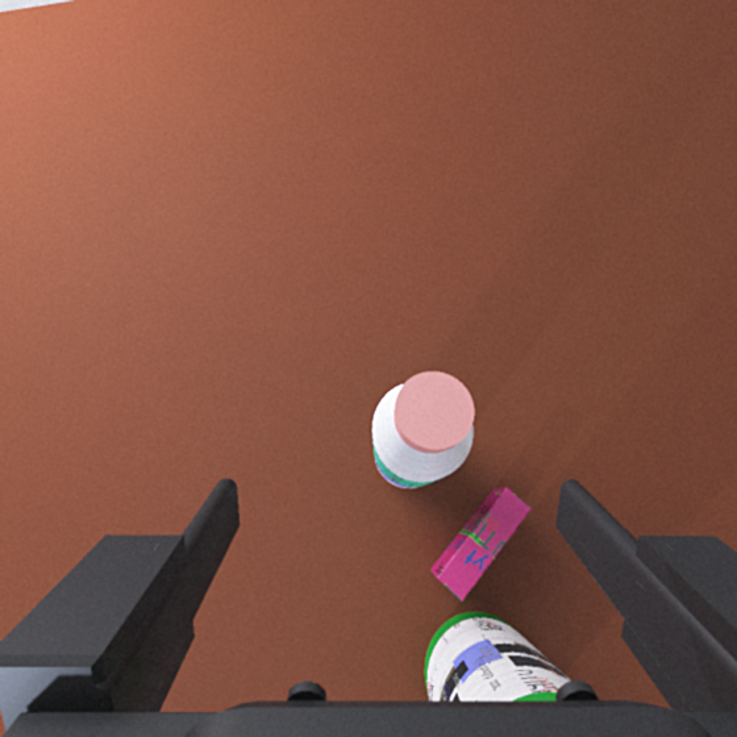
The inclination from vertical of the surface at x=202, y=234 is 90°.
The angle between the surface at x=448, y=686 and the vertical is 0°.
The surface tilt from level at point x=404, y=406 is 0°.
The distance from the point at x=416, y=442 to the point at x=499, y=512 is 124mm.
